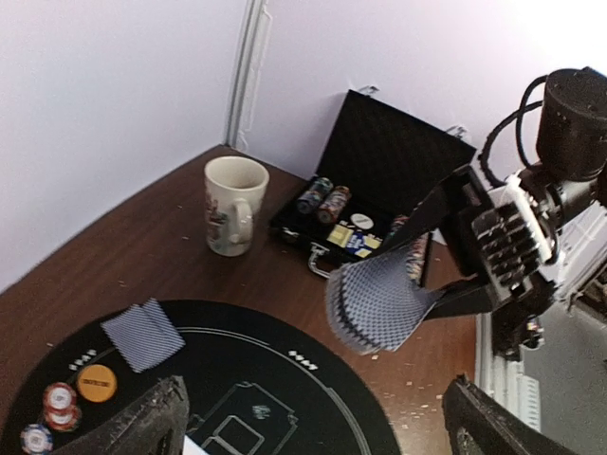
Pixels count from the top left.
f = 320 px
> Tell me the depth offset from the point at (303, 371) to the open case at (389, 142). Report lengths in m. Return JSON.
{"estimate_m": 0.252}
> Depth to the point at (326, 80), please. Report lengths in m. Return JSON.
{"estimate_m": 0.659}
> Give me the depth of the point at (192, 355). Report lengths in m. Return JSON.
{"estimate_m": 0.361}
> I'd like to know the distance between the mug at (229, 223) and the deck at (379, 299). Report lengths in m. Return JSON.
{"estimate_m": 0.310}
